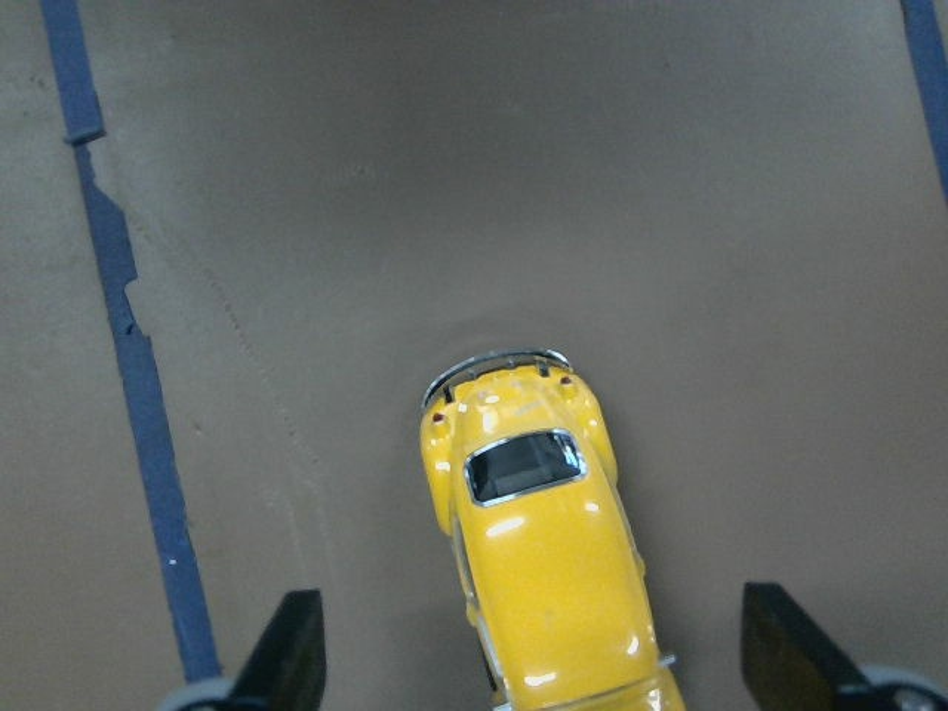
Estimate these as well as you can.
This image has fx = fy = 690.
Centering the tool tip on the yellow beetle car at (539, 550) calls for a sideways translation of 0.1 inches right.
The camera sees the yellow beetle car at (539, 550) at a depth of 6.1 inches.
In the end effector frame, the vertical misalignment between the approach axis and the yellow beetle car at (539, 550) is 0.6 inches up.
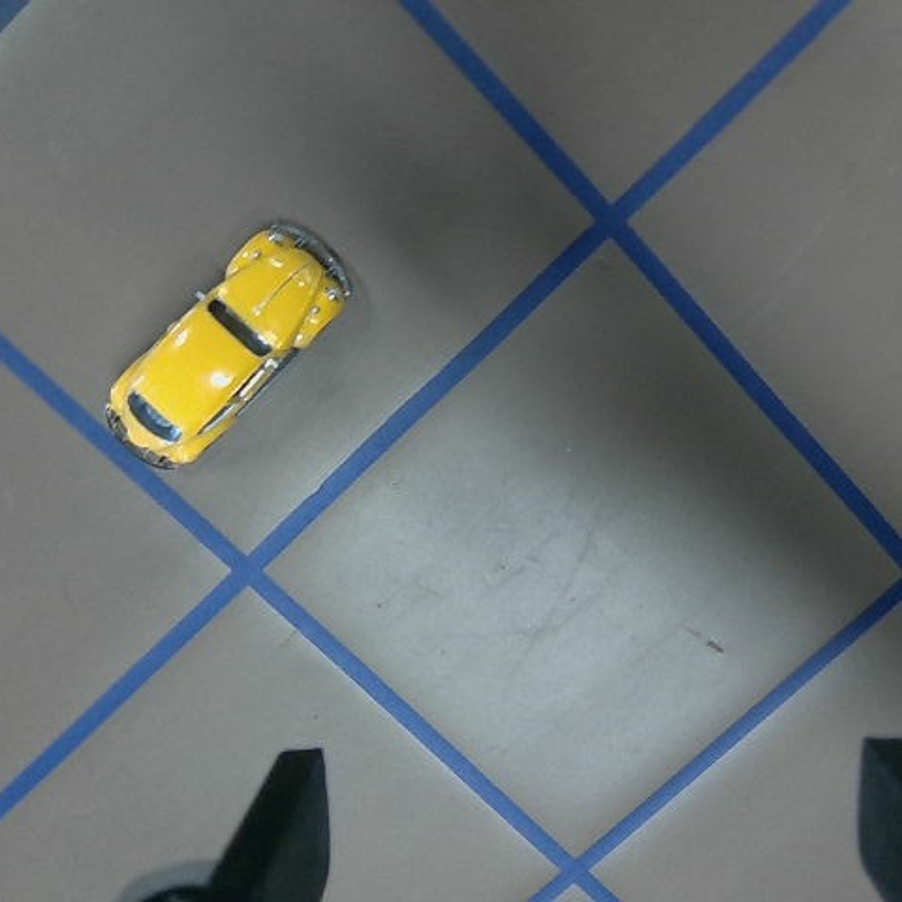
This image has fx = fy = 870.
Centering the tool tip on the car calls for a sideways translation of 5.3 inches left.
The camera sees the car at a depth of 14.2 inches.
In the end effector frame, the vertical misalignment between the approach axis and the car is 3.1 inches up.
